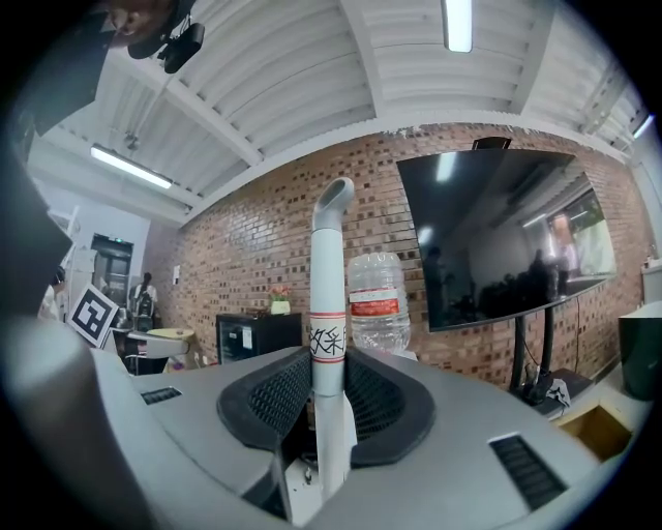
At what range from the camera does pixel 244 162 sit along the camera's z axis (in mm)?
1799

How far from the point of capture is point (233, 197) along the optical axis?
67.87 inches

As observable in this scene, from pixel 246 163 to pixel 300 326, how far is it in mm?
2228

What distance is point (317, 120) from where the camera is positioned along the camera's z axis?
138.1cm

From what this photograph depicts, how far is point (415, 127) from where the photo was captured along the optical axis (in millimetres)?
1028

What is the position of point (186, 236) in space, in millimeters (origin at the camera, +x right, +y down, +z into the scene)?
(-2516, -468, 2152)

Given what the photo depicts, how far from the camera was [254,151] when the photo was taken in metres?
1.64

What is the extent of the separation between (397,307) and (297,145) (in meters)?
1.86

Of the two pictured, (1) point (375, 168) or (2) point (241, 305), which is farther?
(2) point (241, 305)

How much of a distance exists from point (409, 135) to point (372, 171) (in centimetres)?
52.3

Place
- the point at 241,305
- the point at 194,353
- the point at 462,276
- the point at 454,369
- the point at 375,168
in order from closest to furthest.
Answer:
1. the point at 462,276
2. the point at 454,369
3. the point at 375,168
4. the point at 241,305
5. the point at 194,353

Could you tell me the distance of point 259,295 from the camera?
4.133 feet

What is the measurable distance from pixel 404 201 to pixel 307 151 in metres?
1.12

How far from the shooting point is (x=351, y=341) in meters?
0.93

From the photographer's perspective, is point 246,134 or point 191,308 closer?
point 246,134

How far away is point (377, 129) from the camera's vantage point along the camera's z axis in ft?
3.80

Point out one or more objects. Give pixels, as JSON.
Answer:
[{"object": "handle", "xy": [328, 311]}]

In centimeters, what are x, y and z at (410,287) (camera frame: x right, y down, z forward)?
(47.5, 14.3, 86.6)
